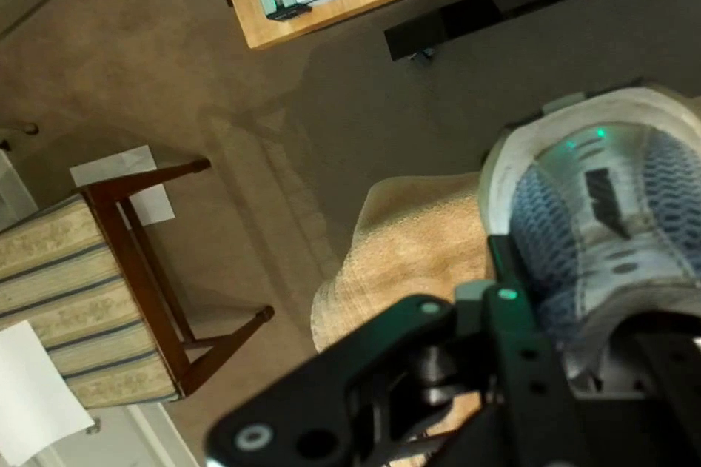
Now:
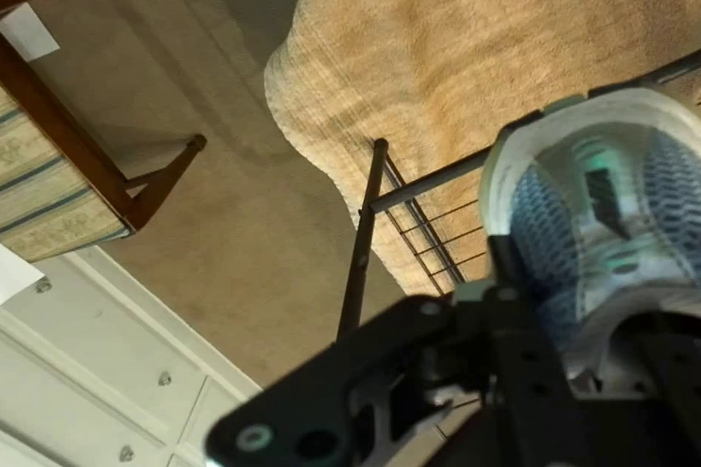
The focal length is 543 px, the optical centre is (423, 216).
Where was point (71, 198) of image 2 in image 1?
[138, 358]
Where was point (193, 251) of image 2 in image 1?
hidden
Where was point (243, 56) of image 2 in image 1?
[322, 244]
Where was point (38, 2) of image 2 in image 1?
[169, 182]
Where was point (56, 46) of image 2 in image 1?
[172, 216]
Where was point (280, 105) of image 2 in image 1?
[320, 329]
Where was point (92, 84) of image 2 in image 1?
[192, 249]
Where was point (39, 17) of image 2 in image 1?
[166, 192]
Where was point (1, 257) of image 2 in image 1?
[64, 398]
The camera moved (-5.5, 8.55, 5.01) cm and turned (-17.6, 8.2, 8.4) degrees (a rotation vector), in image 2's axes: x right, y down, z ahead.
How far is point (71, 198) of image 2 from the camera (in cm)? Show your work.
Same point in image 1: (138, 358)
Lens distortion: small
Corrected for the turn = (138, 358) rotated by (17.6, -8.2, -8.4) degrees = (60, 240)
Disparity in y = 240 - 198 = 42 px
Pixels from centre = 240 - 216 = 24 px
Depth = (focal length · move down - pixels from centre · move ahead) / disparity = (543 · 8.55 - 24 · 5.01) / 42 = (4642.65 - 120.24) / 42 = 4522.41 / 42 = 107.7 cm
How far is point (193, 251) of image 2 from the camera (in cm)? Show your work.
Same point in image 1: hidden, so can't triangulate
Depth ≈ 169.6 cm
